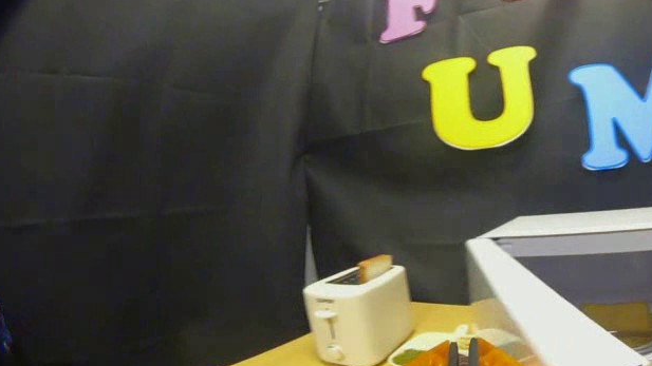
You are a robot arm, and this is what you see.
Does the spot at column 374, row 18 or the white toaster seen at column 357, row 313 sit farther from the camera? the spot at column 374, row 18
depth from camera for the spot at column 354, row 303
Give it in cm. 52 cm
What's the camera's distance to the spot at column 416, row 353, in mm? 529 mm
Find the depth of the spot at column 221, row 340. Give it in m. 0.87 m
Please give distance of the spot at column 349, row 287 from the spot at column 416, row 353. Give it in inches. 7 in
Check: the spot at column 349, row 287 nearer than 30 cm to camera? no
